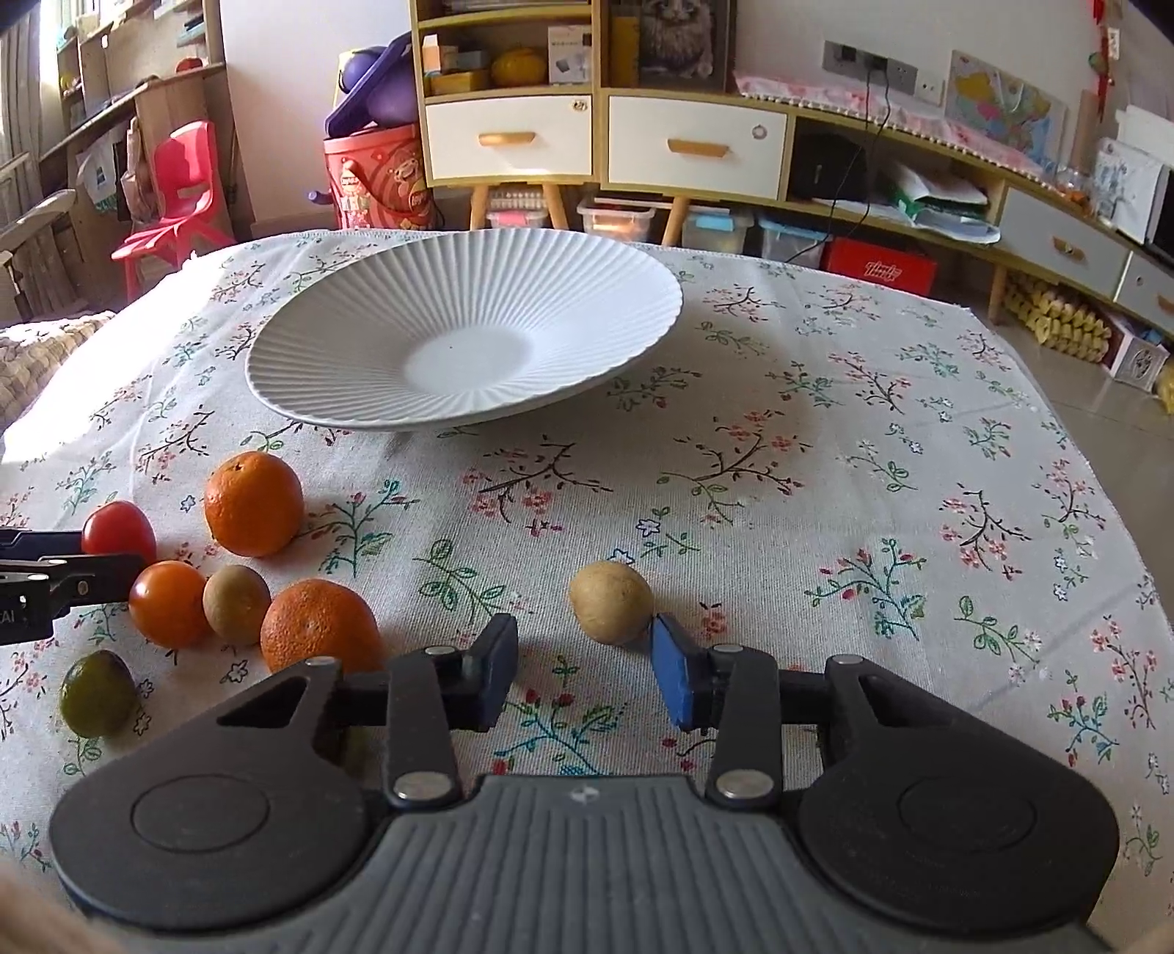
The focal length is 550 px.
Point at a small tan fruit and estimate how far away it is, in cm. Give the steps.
Position in the image: (611, 602)
Opposite edges: (597, 562), (629, 642)
Span in the image = sqrt((629 - 597)^2 + (642 - 562)^2) = 86 px
Actual span: about 2.5 cm
Distance from the camera = focal length * actual span / span in the image = 550 * 2.5 / 86 = 16.0 cm
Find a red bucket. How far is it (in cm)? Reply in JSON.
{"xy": [378, 177], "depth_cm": 104.6}
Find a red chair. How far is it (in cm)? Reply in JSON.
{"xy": [180, 191], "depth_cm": 104.3}
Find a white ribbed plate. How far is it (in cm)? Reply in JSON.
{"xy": [470, 331], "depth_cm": 28.9}
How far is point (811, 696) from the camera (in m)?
0.085
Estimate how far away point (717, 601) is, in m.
0.178
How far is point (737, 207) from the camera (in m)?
1.072
